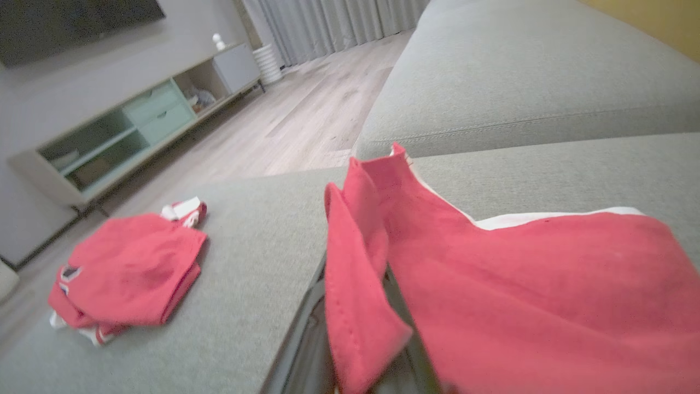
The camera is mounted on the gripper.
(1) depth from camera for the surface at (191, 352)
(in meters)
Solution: 0.211m, roughly.
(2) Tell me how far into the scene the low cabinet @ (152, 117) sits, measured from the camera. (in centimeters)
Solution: Around 183.0cm.
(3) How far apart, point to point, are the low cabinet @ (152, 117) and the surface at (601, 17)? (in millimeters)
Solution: About 2319mm, straight-line.
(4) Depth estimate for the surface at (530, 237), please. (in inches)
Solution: It's 6.0in away.
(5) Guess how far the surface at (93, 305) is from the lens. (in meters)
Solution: That's 0.247m.
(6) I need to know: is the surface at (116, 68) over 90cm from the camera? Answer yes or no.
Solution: yes
